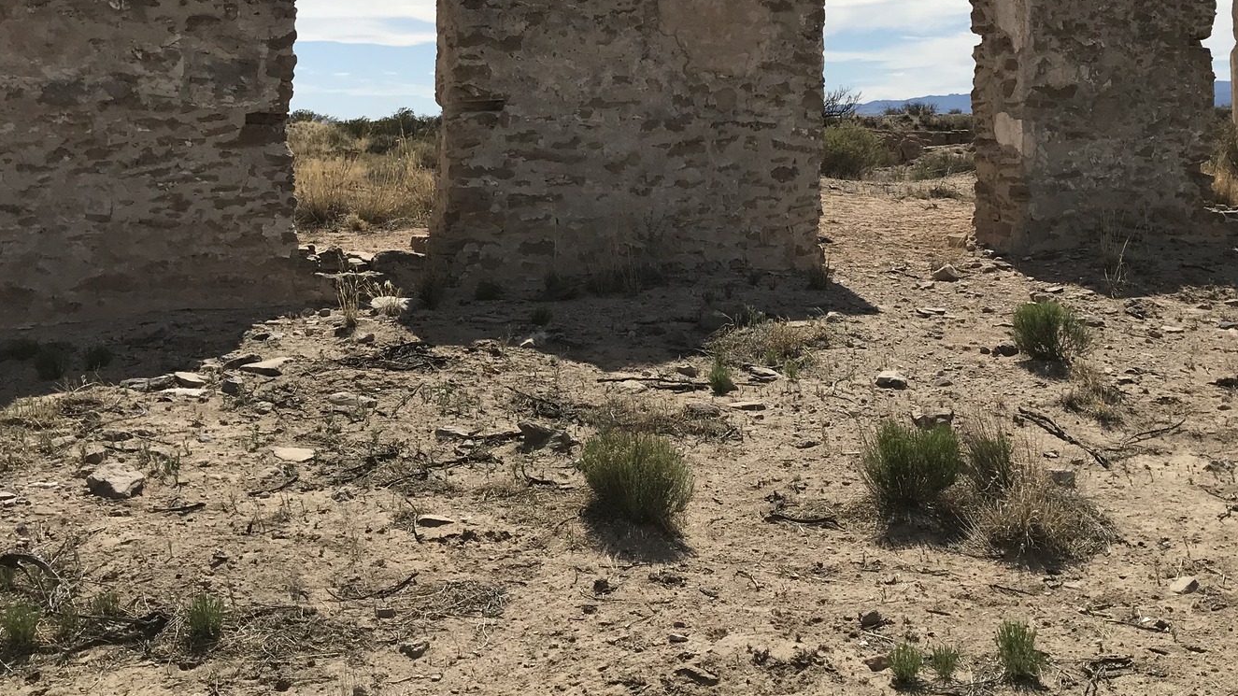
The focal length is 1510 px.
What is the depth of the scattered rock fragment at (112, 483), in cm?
567.7
